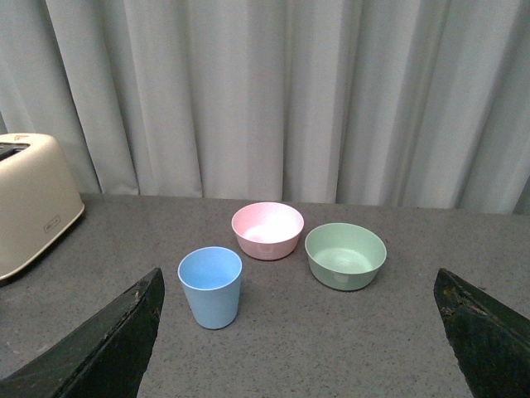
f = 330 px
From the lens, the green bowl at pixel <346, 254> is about 53.8 cm away.
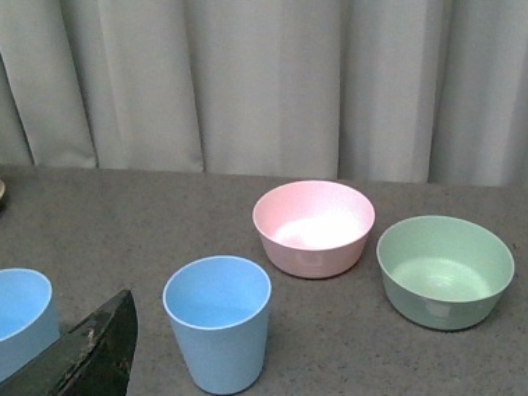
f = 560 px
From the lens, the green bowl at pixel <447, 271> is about 53.3 cm away.
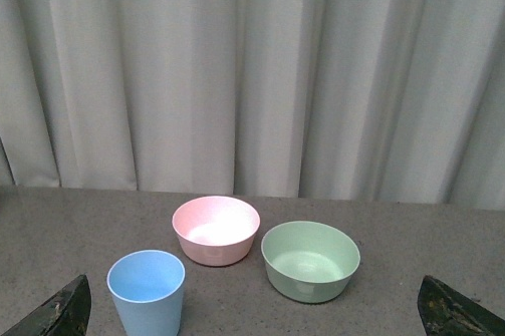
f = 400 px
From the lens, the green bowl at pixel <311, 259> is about 53.8 cm away.
